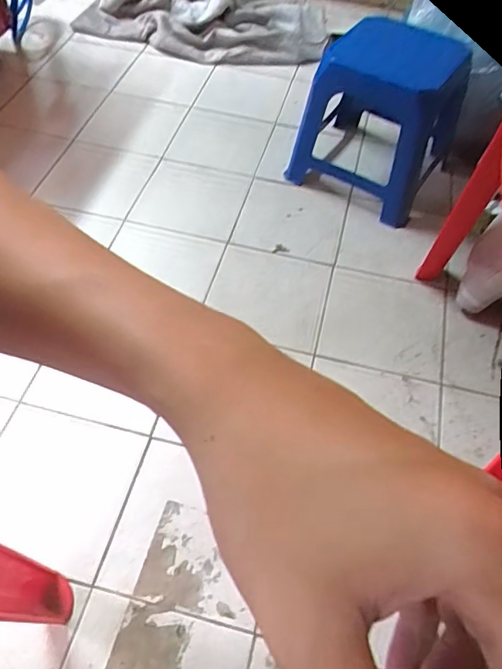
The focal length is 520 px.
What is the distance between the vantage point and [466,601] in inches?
4.97

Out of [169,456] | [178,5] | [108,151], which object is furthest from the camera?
[178,5]

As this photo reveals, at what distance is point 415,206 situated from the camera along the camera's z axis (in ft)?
3.123

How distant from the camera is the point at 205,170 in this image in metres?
1.018

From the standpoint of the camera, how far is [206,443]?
15.0 cm

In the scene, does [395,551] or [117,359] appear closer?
[395,551]

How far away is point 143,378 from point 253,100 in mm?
1077

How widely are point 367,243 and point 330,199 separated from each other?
108 millimetres

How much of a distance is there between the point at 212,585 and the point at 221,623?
1.63 inches

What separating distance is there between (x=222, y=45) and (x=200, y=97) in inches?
4.91

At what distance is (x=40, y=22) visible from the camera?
124.9cm

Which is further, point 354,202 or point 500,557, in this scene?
point 354,202

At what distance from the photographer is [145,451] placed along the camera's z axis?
0.726m

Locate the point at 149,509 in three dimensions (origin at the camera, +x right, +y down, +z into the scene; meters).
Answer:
(-0.132, 0.227, 0.678)

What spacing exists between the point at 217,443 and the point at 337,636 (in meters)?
0.058

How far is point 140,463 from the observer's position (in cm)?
72.1

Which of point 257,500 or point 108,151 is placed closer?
point 257,500

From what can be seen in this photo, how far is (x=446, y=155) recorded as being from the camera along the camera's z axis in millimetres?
1021

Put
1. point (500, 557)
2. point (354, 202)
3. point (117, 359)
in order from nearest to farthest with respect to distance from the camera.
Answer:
1. point (500, 557)
2. point (117, 359)
3. point (354, 202)

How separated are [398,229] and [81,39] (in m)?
0.867

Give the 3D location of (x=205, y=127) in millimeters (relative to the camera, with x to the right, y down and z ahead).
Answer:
(-98, -449, 1131)

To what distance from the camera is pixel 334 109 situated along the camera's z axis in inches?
39.34

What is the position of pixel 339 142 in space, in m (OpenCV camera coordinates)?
(0.180, -0.391, 1.066)
